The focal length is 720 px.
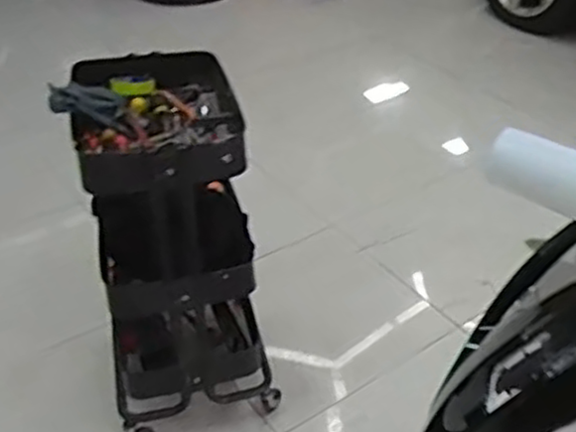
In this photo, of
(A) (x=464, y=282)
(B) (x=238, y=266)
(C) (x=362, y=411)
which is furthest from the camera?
(A) (x=464, y=282)

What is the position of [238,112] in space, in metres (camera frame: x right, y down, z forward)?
(-0.094, -0.206, 1.465)

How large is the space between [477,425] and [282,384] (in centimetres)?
99.6

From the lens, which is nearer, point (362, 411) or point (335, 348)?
point (362, 411)

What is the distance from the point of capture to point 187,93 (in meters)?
1.685

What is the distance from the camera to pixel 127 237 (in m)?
1.589

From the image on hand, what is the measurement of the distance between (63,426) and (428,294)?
1105 millimetres

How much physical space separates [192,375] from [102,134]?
1.818 ft

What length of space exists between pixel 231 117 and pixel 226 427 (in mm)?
754

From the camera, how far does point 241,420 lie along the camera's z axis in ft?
5.783

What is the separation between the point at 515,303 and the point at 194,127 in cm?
73.6

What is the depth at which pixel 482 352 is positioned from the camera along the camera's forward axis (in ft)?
3.084

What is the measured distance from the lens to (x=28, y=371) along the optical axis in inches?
74.04

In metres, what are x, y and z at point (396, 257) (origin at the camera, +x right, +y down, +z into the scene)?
(0.354, 0.136, 2.314)

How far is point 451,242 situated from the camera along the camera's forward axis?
2268 millimetres

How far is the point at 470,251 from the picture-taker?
2.229m

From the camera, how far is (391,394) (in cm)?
175.6

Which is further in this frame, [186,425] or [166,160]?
[186,425]

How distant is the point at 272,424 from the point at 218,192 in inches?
22.49

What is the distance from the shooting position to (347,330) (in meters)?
2.399

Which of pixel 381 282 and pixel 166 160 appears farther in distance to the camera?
pixel 381 282

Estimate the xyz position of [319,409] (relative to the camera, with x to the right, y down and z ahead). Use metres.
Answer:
(0.080, 0.470, 1.770)

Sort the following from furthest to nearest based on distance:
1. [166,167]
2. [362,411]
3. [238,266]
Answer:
[362,411] > [238,266] > [166,167]
